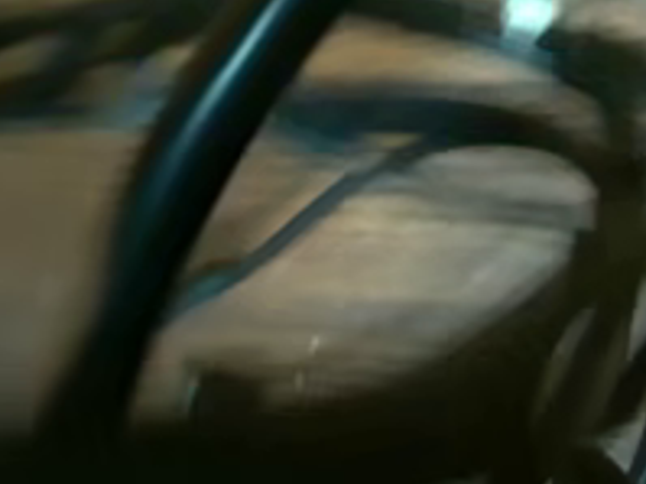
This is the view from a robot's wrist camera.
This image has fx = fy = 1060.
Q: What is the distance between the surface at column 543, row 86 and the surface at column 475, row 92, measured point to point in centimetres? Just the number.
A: 1.8
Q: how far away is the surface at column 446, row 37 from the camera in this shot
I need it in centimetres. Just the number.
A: 27.2
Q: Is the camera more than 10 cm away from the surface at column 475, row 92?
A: Yes
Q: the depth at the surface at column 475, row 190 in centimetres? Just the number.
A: 27.7
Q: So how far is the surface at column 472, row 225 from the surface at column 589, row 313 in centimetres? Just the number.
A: 3.7
